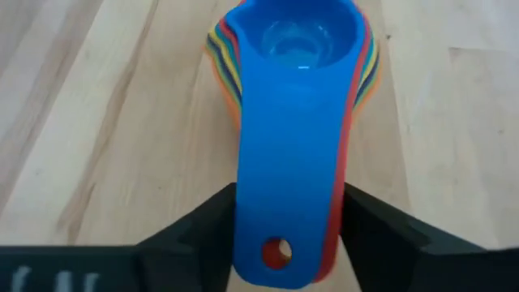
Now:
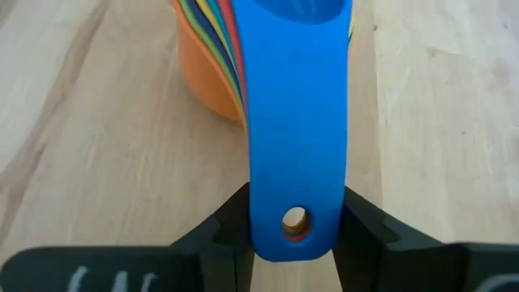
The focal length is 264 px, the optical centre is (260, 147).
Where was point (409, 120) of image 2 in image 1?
[434, 125]
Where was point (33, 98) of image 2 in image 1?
[84, 144]
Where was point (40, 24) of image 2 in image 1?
[87, 81]
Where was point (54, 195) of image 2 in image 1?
[104, 227]
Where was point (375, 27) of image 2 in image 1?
[388, 36]
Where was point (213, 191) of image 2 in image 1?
hidden
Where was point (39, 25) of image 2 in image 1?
[86, 82]
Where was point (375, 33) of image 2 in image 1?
[388, 42]
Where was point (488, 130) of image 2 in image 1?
out of view
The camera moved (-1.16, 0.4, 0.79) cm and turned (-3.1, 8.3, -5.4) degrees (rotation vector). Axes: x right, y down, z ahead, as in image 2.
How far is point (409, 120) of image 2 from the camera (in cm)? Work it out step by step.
Same point in image 1: (434, 125)
Lens distortion: small
Without the rotation = (434, 125) rotated by (3.1, -8.3, 5.4) degrees = (386, 126)
Disparity in x = 386 − 409 = -23 px
Pixels from centre = 386 − 260 = 126 px
Depth = (focal length × move right − pixels from centre × move ahead) / disparity = (264 × (-1.16) − 126 × 0.79) / (-23) = (-306.24 − 99.54) / (-23) = -405.78 / (-23) = 17.6 cm
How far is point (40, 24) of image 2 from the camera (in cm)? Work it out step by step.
Same point in image 1: (87, 81)
Lens distortion: small
Without the rotation = (87, 81) rotated by (3.1, -8.3, 5.4) degrees = (31, 37)
Disparity in y = 37 − 24 = 13 px
Pixels from centre = 37 − 147 = -110 px
Depth = (focal length × move down − pixels from centre × move ahead) / disparity = (264 × 0.4 − (-110) × 0.79) / 13 = (105.6 − (-86.9)) / 13 = 192.5 / 13 = 14.8 cm
